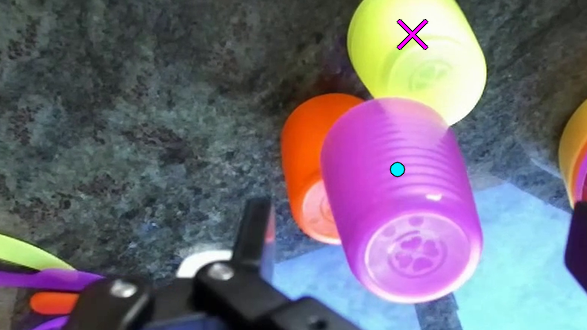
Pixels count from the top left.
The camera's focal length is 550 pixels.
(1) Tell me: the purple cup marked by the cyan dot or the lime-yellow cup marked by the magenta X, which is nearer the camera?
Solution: Going with the purple cup.
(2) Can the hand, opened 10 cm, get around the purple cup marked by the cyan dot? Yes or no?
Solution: yes
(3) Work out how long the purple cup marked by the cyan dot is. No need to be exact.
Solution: Best guess, 10 cm.
